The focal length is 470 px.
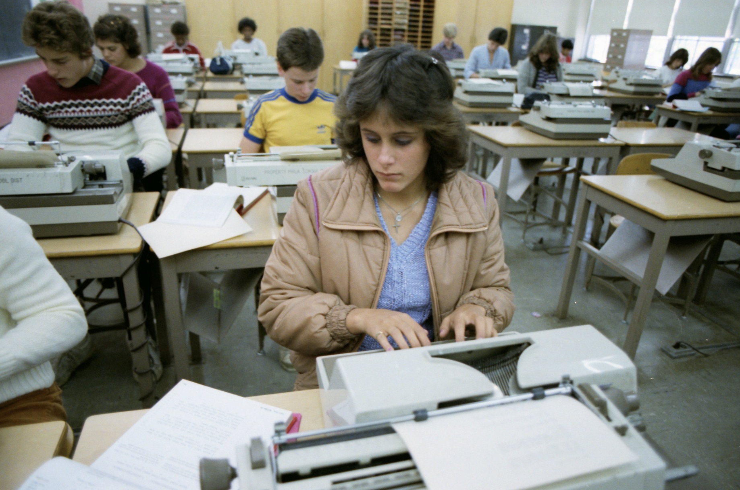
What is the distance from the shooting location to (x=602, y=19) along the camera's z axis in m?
9.11

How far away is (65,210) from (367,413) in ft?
4.57

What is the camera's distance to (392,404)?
56cm

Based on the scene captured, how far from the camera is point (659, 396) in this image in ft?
6.71

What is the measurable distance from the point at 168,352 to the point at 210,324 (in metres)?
0.32

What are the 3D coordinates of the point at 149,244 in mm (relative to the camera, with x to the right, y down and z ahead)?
(-731, -1, 1569)

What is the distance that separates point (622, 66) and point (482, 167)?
5.04 meters

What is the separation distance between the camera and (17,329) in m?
0.98

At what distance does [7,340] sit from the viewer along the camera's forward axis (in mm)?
950

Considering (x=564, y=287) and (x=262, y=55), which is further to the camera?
(x=262, y=55)

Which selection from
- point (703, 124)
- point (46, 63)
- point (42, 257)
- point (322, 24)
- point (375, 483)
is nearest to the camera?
point (375, 483)

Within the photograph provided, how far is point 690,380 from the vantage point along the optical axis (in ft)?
7.07

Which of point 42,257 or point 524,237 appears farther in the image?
point 524,237

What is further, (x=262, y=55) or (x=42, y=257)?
(x=262, y=55)

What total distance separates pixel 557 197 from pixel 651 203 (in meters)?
1.40

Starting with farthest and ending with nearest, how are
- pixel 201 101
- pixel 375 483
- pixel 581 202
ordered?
pixel 201 101, pixel 581 202, pixel 375 483

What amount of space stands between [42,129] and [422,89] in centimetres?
189

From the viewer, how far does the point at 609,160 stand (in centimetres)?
349

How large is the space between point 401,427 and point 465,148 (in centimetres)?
81

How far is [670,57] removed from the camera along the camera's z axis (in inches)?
259

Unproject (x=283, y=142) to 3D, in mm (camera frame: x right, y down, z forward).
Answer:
(-452, -535, 2461)

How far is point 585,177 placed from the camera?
2436mm

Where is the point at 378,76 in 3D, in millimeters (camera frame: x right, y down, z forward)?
(18, -360, 1010)
